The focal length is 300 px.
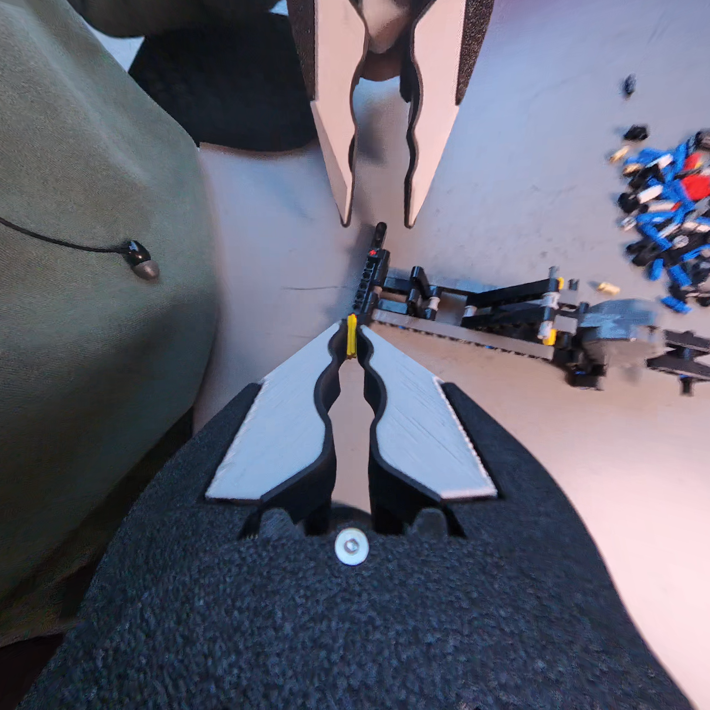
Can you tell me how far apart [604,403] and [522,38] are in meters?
0.317

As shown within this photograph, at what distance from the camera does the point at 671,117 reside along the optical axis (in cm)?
23.6

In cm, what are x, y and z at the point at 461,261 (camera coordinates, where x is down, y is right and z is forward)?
(-6.9, 7.8, 21.9)

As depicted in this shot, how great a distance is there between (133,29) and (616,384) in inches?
17.96

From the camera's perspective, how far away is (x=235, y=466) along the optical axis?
2.74 inches

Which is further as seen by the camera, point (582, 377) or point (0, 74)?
point (582, 377)

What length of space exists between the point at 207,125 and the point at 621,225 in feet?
1.069

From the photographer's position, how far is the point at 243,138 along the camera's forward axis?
9.46 inches

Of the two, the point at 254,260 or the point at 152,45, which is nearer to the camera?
the point at 254,260

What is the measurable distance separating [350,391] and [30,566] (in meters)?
0.179

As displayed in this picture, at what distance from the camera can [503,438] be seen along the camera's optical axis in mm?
77

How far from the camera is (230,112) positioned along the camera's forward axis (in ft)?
0.771

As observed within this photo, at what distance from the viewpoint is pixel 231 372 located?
0.686 feet

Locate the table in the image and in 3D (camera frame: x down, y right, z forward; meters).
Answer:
[538,442], at (0.055, 0.116, 0.189)

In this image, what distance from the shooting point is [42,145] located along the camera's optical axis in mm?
130

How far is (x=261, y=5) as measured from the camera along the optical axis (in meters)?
0.235

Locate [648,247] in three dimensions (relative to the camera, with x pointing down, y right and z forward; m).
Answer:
(-0.075, 0.205, 0.207)

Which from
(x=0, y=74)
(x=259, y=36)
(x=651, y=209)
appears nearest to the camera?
(x=0, y=74)
